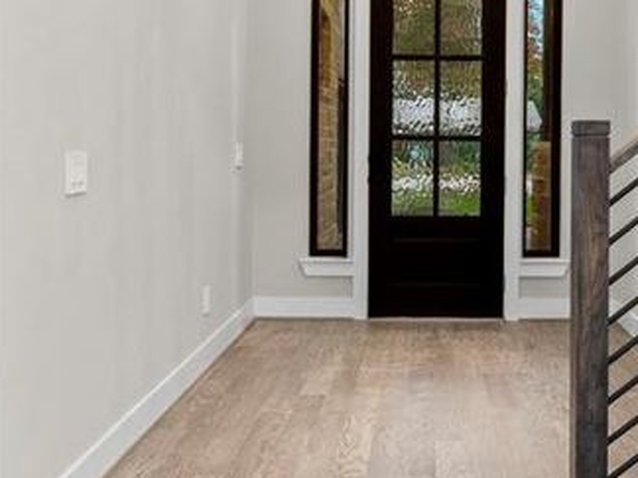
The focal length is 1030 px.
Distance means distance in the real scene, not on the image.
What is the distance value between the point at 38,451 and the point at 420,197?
11.6ft

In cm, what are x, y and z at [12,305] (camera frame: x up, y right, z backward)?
(-16, -77, -278)

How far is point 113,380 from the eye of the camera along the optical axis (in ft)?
11.8

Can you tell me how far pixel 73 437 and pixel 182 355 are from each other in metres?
1.30

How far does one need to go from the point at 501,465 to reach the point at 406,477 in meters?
0.33

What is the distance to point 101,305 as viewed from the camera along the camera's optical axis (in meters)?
3.47

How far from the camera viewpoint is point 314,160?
6.29 metres

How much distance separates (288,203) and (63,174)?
3.21 m

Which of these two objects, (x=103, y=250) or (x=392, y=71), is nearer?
(x=103, y=250)

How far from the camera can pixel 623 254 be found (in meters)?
5.78

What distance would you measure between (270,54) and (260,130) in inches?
18.1

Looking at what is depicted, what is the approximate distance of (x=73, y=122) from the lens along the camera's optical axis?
315cm

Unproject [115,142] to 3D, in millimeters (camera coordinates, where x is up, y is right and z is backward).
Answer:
(331, -673, -3548)

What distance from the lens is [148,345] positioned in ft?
13.2

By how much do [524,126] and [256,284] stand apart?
1848mm

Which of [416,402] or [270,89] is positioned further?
[270,89]

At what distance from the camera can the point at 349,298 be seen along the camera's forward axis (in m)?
6.25

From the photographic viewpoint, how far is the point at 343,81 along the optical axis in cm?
622

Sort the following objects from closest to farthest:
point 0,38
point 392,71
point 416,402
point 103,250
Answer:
point 0,38 < point 103,250 < point 416,402 < point 392,71

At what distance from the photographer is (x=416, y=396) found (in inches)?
175

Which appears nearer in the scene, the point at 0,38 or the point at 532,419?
the point at 0,38

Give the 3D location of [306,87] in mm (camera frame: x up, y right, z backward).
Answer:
(913, -68, -6172)

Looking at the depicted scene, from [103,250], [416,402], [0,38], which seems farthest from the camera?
[416,402]
